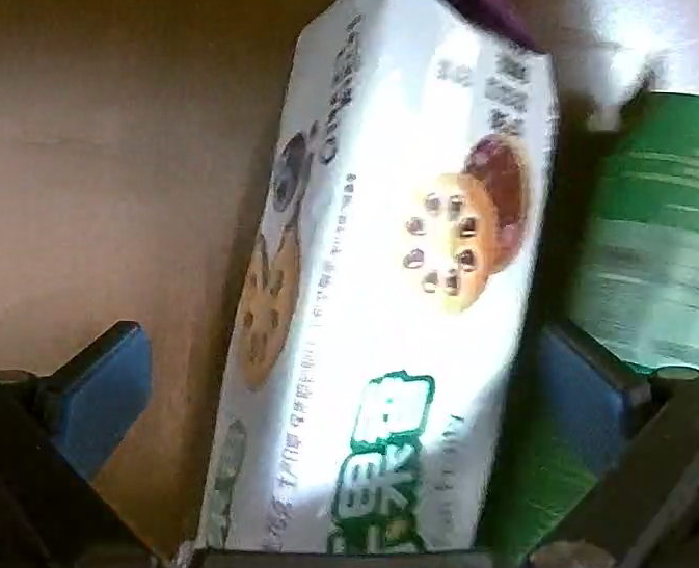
Point <29, 291> lies at roughly 6.4 inches from the camera.
Seen from the camera, point <287, 39> lies at a depth of 6.5 inches.
Point <651, 390> sits 3.9 inches from the camera.
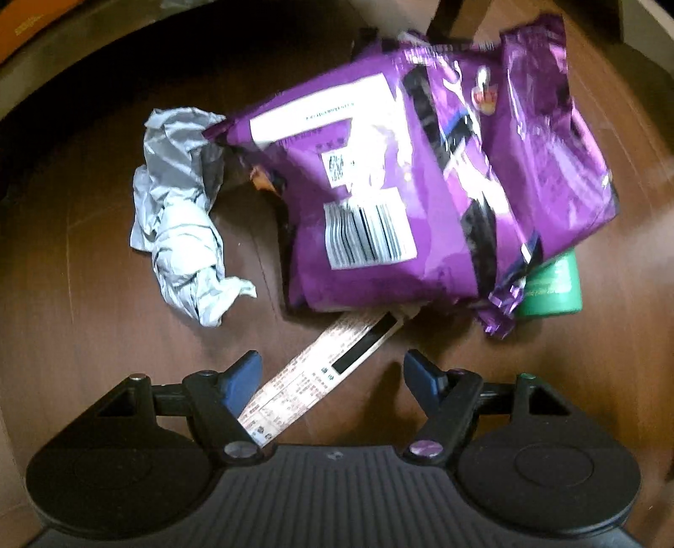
The flat printed paper strip at <320, 371> lies at roughly 6.3 inches from the camera.
Seen from the camera, the glossy purple snack bag at <421, 177> lies at a depth of 4.5 inches.
The floor at <105, 337> sits 6.1 inches from the camera.
